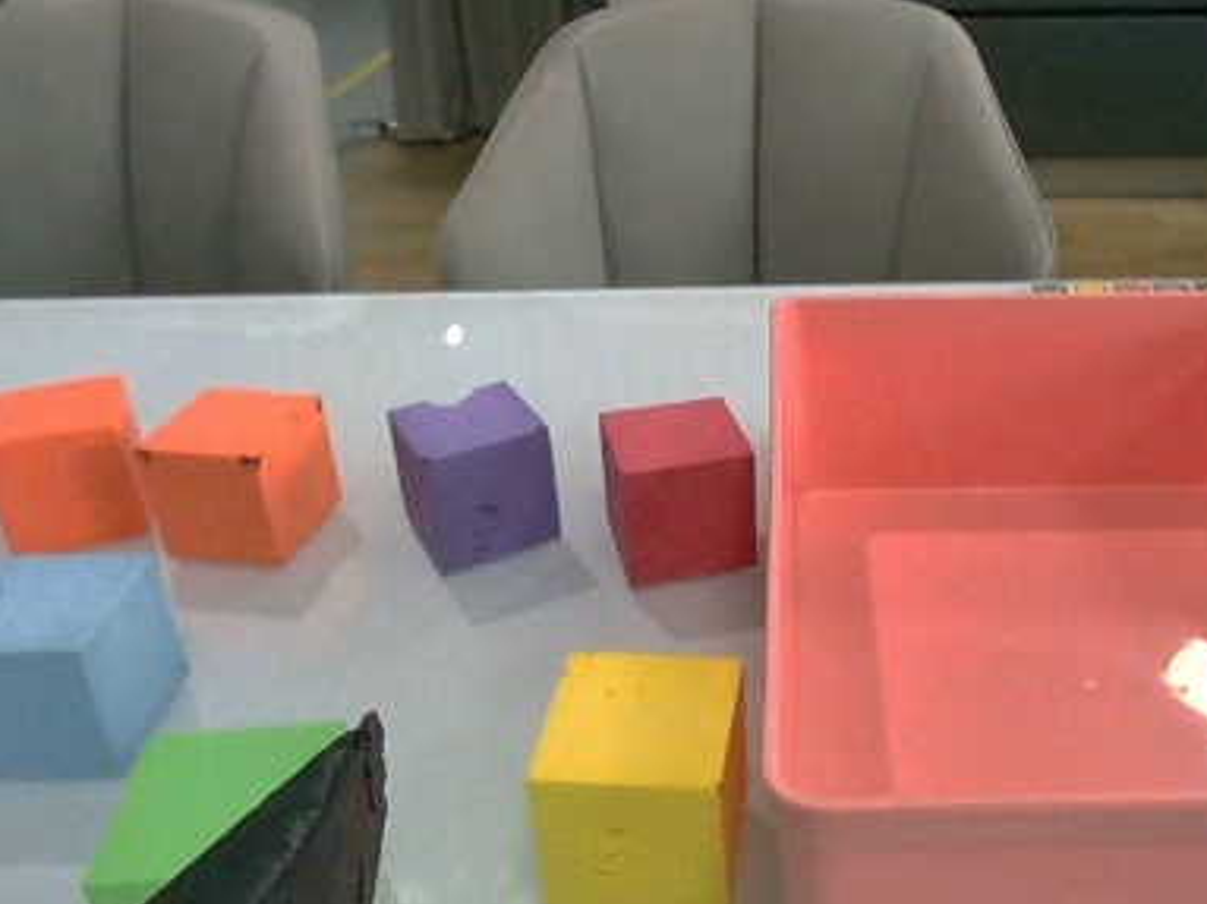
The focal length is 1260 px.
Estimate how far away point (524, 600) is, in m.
0.572
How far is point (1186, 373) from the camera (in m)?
0.604
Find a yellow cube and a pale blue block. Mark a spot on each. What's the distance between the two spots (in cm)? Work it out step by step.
Yellow cube: at (635, 782), depth ≈ 37.8 cm
Pale blue block: at (61, 669), depth ≈ 44.1 cm
Offset in the image plane ≈ 21.1 cm
Depth offset = 44.1 − 37.8 = 6.3 cm
Total distance = √(offset in the image plane² + depth offset²) = √(21.1² + 6.3²) = 22.0 cm
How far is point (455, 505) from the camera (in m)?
0.569
